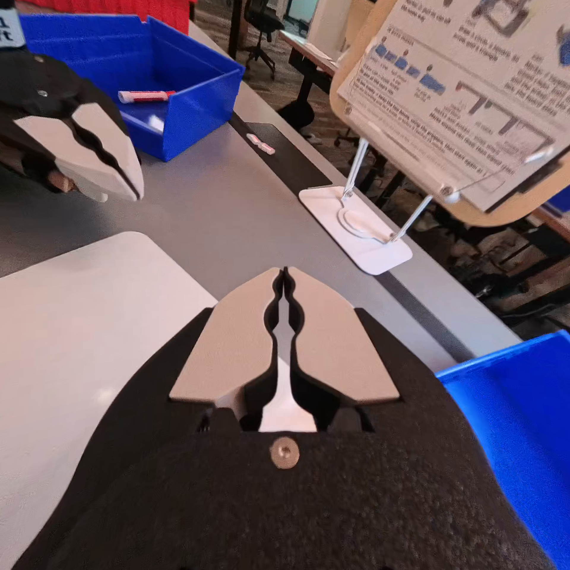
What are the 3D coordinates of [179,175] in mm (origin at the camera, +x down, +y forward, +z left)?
(-180, 392, 174)

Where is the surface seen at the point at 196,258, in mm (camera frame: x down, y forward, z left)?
(-34, 307, 113)

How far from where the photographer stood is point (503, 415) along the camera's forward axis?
1.049 ft

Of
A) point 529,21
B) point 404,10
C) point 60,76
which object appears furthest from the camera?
point 404,10

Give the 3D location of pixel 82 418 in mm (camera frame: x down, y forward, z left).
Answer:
(103, 184, 155)

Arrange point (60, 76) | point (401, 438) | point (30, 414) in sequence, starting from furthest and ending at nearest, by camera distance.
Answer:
1. point (60, 76)
2. point (30, 414)
3. point (401, 438)

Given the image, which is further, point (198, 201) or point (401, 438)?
point (198, 201)

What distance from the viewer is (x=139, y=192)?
0.205 metres

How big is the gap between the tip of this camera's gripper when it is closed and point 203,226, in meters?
0.243

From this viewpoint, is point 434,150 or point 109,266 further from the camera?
point 434,150

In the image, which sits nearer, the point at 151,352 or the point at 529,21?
the point at 151,352

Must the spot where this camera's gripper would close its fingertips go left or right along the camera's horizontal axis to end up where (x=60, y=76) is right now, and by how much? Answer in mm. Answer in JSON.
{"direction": "left", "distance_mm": 192}

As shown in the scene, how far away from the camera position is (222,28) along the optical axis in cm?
394.1

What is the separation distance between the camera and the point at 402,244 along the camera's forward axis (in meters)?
0.495

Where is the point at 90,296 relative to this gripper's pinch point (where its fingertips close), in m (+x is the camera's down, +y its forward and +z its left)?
(0.020, 0.092, 0.192)

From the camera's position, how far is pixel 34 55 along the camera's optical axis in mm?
203

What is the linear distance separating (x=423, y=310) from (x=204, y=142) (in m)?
0.512

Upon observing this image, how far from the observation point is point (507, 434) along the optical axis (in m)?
0.305

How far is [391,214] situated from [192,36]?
6.281 feet

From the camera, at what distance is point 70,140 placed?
190mm

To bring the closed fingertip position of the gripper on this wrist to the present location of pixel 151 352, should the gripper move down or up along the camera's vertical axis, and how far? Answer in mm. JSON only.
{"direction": "down", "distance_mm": 72}

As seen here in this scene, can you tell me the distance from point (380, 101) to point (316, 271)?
0.845 ft

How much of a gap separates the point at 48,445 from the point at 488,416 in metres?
0.459

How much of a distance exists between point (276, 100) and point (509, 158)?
11.353 feet

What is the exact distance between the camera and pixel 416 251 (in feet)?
1.657

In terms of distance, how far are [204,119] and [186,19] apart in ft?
1.544

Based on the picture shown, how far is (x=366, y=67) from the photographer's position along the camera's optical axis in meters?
0.347
